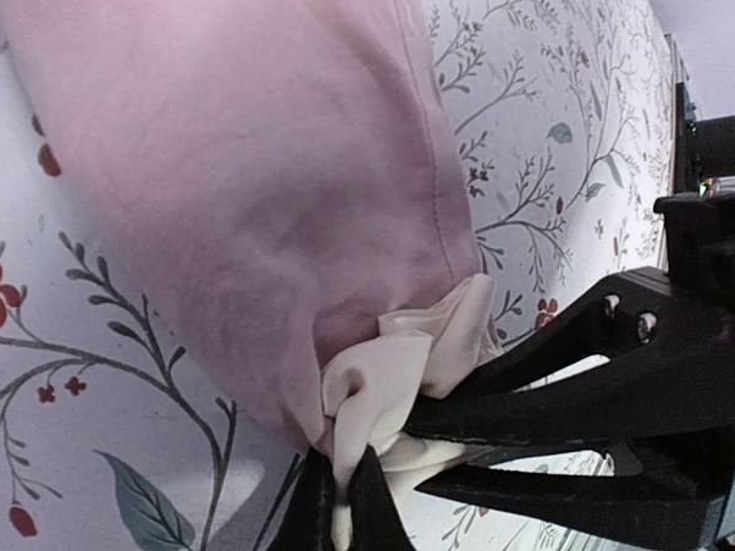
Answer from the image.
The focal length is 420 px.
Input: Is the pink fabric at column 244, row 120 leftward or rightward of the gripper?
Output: Left
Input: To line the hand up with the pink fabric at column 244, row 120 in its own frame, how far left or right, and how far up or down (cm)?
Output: 2.1 centimeters to the left and 7.6 centimeters up
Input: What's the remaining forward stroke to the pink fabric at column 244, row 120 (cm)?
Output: 2.6 centimeters
